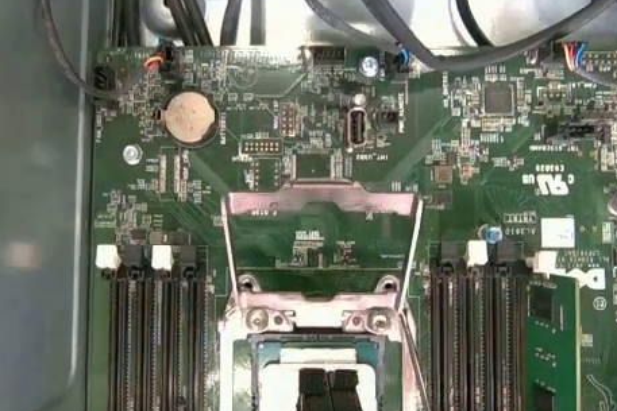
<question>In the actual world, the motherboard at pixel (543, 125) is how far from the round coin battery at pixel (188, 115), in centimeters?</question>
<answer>14.0 centimeters</answer>
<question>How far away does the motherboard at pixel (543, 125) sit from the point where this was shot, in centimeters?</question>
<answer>21.2 centimeters</answer>
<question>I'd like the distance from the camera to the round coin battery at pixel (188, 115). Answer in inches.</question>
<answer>8.2 inches</answer>
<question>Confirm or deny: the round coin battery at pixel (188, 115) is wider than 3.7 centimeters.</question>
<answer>No</answer>
